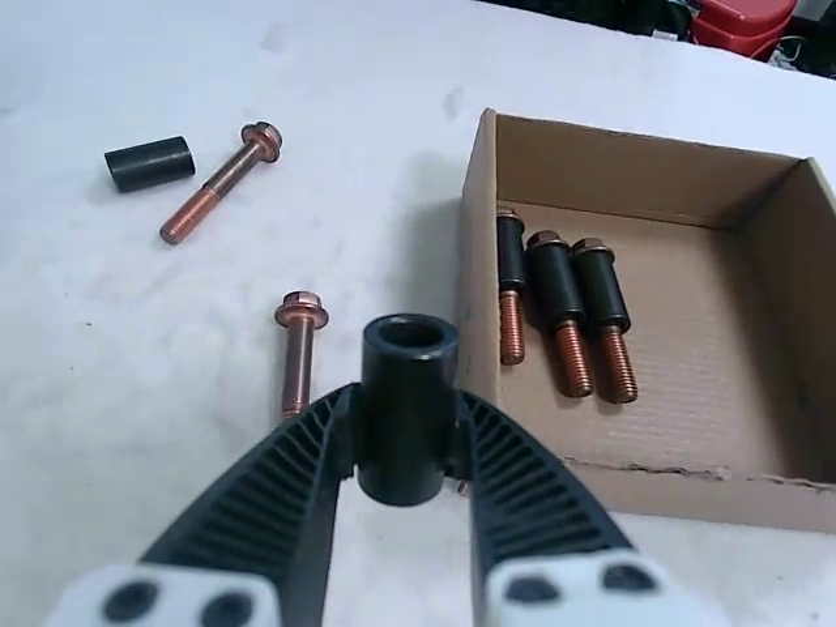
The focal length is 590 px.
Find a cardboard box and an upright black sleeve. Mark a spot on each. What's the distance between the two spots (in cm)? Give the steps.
Cardboard box: at (732, 359), depth: about 28.7 cm
Upright black sleeve: at (408, 399), depth: about 11.9 cm
Offset in the image plane: about 15.1 cm
Depth offset = 28.7 - 11.9 = 16.8 cm
Straight-line distance = sqrt(offset in the image plane^2 + depth offset^2) = sqrt(15.1^2 + 16.8^2) = 22.6 cm
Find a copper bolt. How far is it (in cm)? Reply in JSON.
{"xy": [298, 354], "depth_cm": 24.2}
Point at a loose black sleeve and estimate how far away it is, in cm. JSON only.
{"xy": [150, 162], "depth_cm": 28.5}
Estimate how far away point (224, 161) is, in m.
0.31
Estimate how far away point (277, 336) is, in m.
0.25
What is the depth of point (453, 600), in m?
0.21
